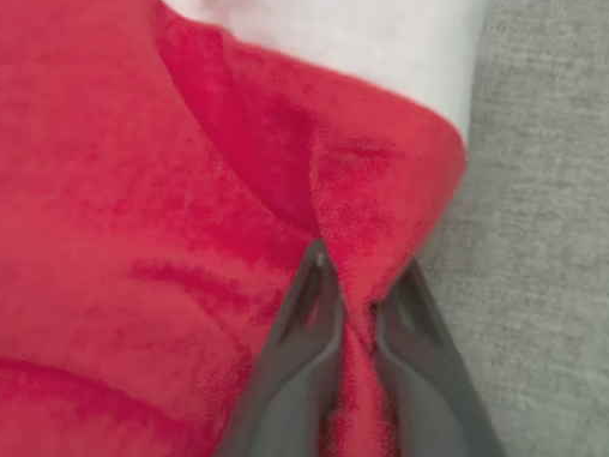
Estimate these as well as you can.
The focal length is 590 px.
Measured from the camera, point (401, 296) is 81 mm away.
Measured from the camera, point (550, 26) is 117 mm away.
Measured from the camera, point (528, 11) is 120 mm away.
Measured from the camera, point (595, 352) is 82 mm away.
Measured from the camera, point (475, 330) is 87 mm away.
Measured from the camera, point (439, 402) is 68 mm away.
